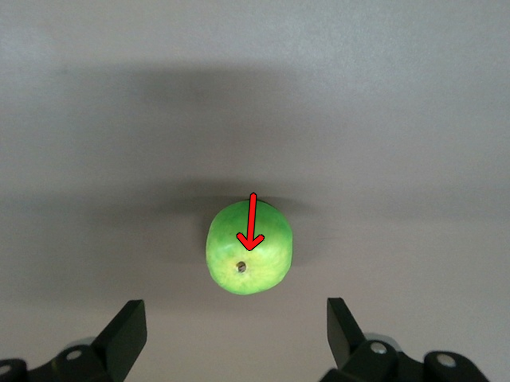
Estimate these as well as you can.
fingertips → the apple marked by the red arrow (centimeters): 8.4
